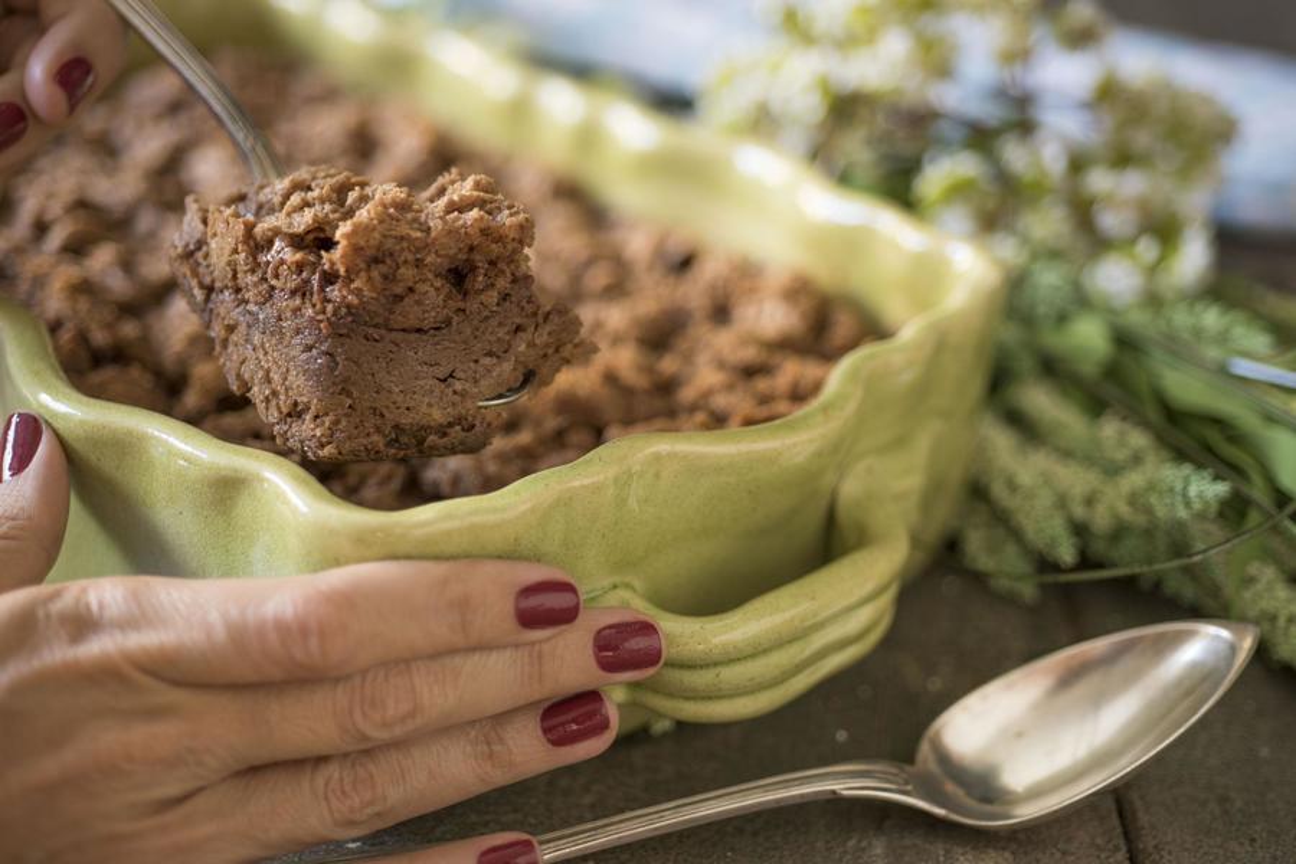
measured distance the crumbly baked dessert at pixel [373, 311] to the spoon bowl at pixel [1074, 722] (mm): 147
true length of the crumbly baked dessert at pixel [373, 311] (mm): 68
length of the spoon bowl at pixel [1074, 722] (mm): 67
